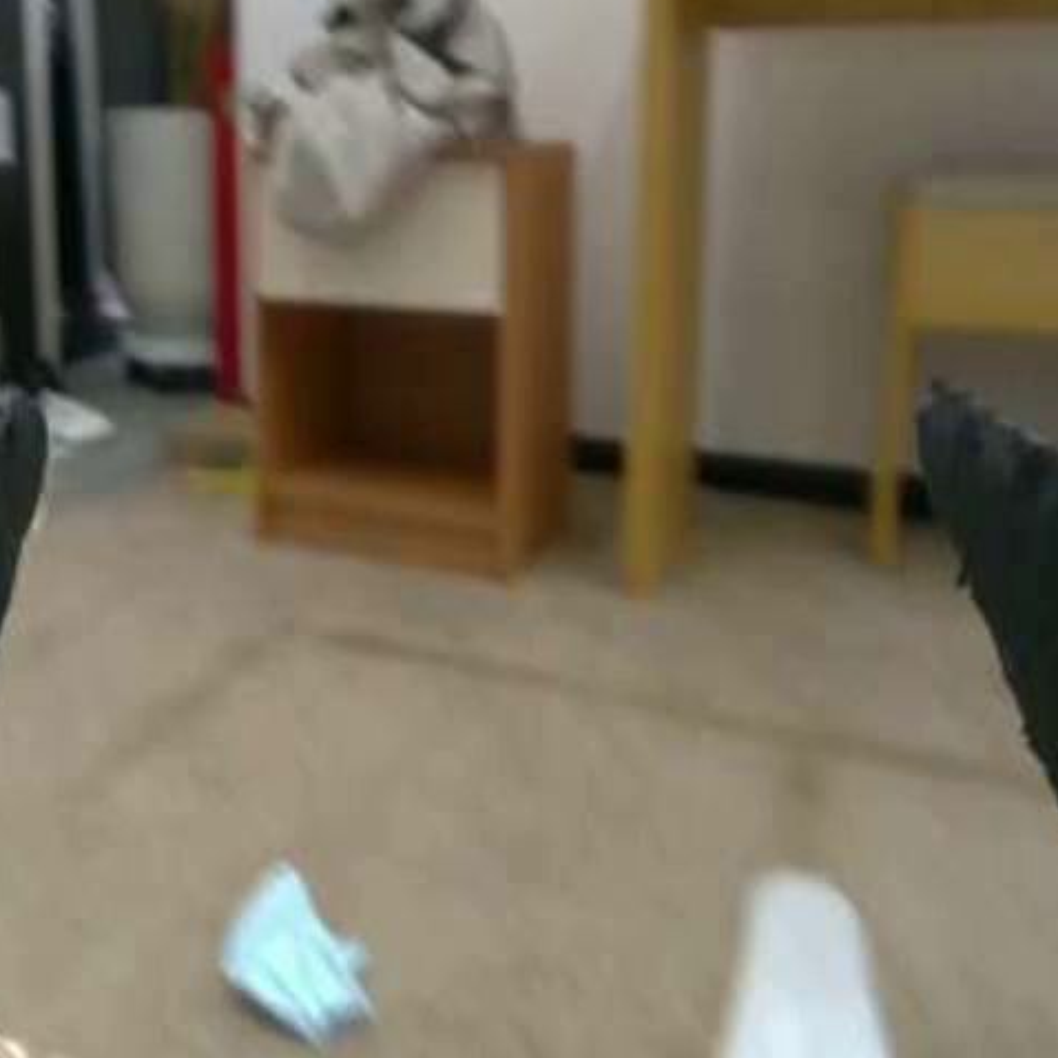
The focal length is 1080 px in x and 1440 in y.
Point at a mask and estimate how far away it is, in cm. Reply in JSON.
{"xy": [295, 961], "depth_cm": 75.1}
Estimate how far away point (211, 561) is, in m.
1.511
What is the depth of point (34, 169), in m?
2.200
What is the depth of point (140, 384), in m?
2.507
